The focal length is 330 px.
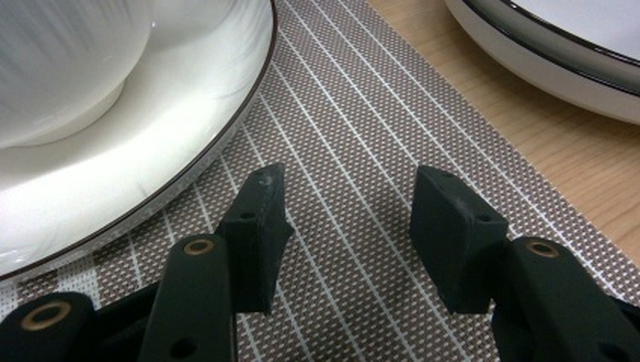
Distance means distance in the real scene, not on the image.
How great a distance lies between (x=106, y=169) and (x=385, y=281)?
0.103 metres

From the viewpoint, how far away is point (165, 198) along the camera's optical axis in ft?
0.296

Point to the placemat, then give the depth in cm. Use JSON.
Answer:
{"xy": [363, 113], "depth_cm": 13.6}

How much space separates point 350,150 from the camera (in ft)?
0.414

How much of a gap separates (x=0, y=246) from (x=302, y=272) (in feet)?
0.293

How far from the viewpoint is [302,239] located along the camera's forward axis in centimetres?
10.8

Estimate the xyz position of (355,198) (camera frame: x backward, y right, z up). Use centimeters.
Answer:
(-11.6, 1.2, -0.6)

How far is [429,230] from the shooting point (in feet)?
0.257

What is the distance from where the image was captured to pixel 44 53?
7.7 cm

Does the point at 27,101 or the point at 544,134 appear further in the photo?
the point at 544,134

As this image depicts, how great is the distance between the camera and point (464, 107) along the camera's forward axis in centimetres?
13.6

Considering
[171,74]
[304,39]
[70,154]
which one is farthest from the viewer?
[304,39]

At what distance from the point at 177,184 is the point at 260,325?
0.153 ft

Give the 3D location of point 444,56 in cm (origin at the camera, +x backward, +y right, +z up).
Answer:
(-15.3, 5.8, 5.9)

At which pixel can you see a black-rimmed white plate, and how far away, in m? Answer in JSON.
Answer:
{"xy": [172, 136], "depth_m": 0.121}

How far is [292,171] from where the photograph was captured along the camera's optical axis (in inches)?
4.80

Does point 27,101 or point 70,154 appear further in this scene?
point 70,154

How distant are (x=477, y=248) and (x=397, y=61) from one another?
114mm

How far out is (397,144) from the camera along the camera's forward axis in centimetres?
12.7
